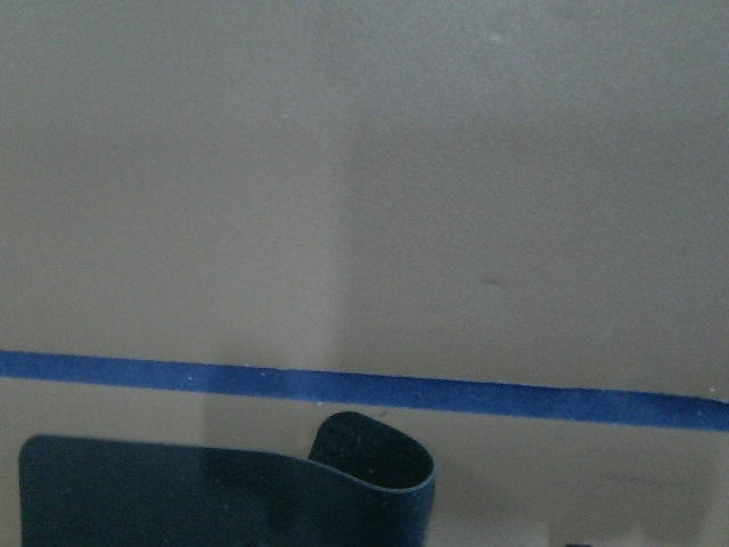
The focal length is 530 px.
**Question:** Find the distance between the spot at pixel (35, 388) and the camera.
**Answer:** About 19.6 centimetres.

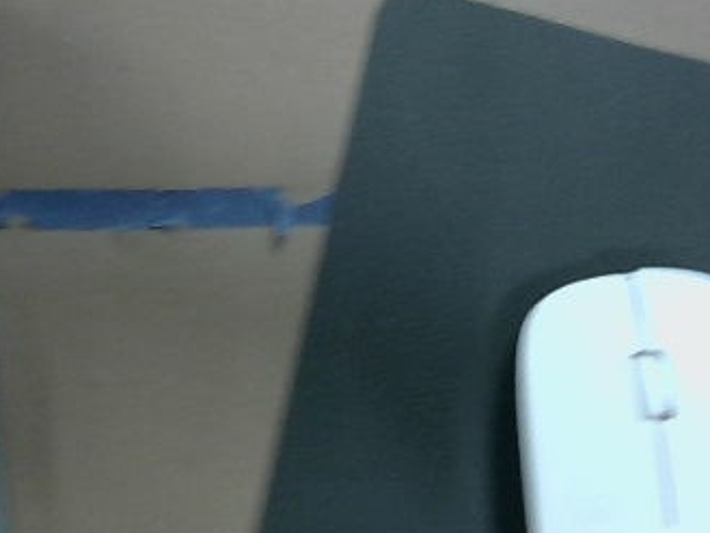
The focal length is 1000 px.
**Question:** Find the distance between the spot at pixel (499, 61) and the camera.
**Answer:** About 25.4 centimetres.

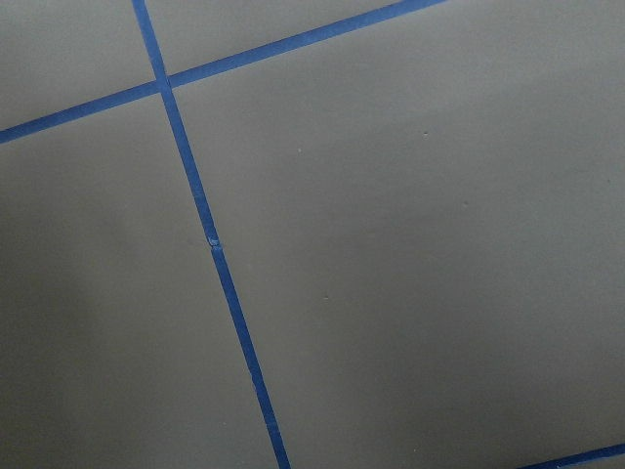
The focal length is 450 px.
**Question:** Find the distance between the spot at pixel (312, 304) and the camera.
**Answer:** About 37.9 centimetres.

